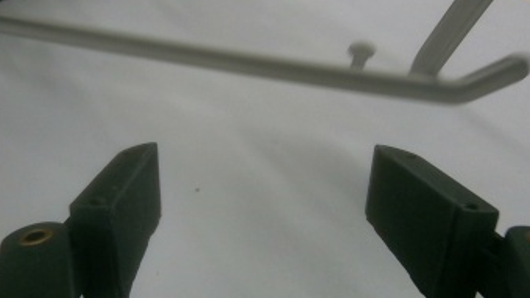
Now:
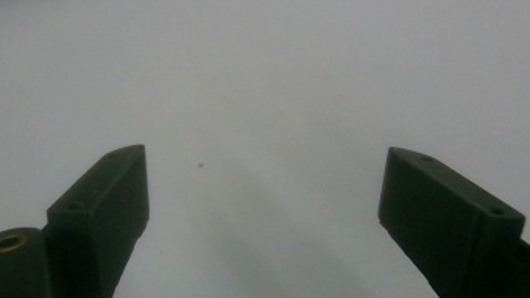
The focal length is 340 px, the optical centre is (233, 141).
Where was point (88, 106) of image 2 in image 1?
[90, 126]
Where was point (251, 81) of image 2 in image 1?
[248, 110]
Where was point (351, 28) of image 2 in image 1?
[343, 63]
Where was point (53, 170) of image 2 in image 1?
[55, 188]
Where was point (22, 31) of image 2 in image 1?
[28, 47]
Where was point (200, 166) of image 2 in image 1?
[196, 190]
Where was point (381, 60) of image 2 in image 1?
[370, 95]
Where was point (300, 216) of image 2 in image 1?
[288, 242]
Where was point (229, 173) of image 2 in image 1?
[224, 199]
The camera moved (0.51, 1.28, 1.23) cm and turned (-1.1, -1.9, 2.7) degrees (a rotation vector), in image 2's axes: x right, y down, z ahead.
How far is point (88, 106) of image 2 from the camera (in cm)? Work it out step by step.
Match in image 1: (90, 126)
Lens distortion: small
With the camera's turn undone = (90, 126) rotated by (1.1, 1.9, -2.7) degrees = (102, 126)
Shift in y = 126 − 106 = 20 px
Pixels from centre = 126 − 141 = -15 px
Depth = (focal length × move down − pixels from centre × move ahead) ÷ shift = (340 × 1.28 − (-15) × 1.23) ÷ 20 = (435.2 − (-18.45)) ÷ 20 = 453.65 ÷ 20 = 22.7 cm
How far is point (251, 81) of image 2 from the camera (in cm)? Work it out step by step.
Match in image 1: (248, 110)
Lens distortion: small
With the camera's turn undone = (248, 110) rotated by (1.1, 1.9, -2.7) degrees = (258, 102)
Shift in y = 102 − 81 = 21 px
Pixels from centre = 102 − 141 = -39 px
Depth = (focal length × move down − pixels from centre × move ahead) ÷ shift = (340 × 1.28 − (-39) × 1.23) ÷ 21 = (435.2 − (-47.97)) ÷ 21 = 483.17 ÷ 21 = 23.0 cm
